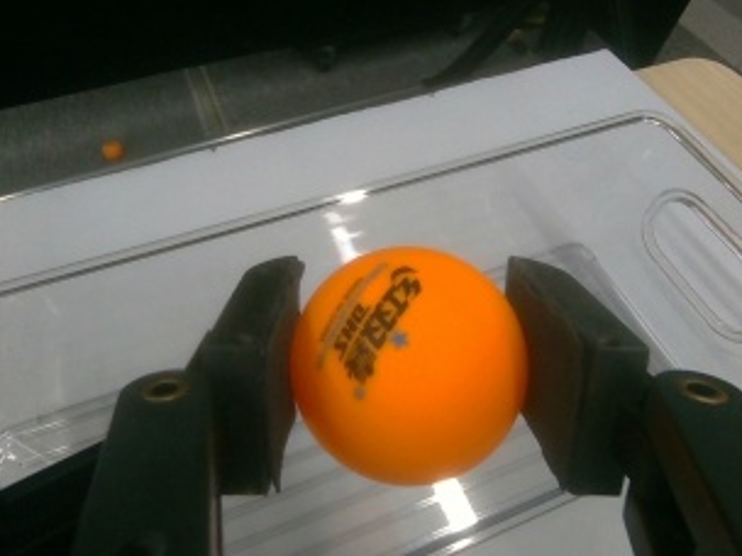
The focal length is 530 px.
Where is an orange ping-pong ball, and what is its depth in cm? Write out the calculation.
Location: (406, 362)
Endpoints: (408, 247), (408, 484)
Size in pixels = 484 - 247 = 237 px
True size: about 3.6 cm
Distance = focal length * true size / size in pixels = 530 * 3.6 / 237 = 8.1 cm
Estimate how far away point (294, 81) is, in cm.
130.4
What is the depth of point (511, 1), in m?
1.229
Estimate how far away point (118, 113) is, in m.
1.199
